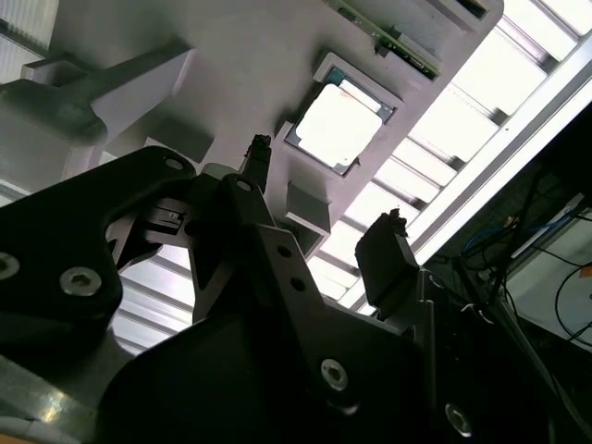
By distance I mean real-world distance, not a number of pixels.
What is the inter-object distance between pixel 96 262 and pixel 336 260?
0.259m

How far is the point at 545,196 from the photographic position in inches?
46.95

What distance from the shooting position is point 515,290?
4.117 feet

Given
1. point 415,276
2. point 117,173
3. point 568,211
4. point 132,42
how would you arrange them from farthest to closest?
point 568,211
point 132,42
point 415,276
point 117,173

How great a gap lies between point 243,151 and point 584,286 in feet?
4.737

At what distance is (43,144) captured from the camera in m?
0.104

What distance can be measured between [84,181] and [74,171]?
31 millimetres

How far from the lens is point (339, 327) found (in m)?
0.076

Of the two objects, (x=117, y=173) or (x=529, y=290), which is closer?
(x=117, y=173)

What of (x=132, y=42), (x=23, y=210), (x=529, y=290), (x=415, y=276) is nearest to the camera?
(x=23, y=210)

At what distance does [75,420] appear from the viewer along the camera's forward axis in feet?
0.169

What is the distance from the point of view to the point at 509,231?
1134 millimetres

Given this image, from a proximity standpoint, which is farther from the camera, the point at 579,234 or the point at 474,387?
the point at 579,234

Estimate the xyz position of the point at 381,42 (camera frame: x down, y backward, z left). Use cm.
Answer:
(-10.2, -20.9, -5.0)

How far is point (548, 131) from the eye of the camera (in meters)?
0.248

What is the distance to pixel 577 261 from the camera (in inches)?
46.20

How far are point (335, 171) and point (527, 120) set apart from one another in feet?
0.441

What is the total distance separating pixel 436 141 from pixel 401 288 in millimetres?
163

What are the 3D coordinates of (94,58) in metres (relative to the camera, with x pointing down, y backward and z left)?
(-0.099, -0.223, 0.122)

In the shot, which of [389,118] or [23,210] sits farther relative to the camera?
[389,118]

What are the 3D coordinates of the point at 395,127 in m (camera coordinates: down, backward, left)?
(-0.061, -0.242, -0.067)

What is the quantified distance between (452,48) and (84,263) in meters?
0.227

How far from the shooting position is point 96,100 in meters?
0.120
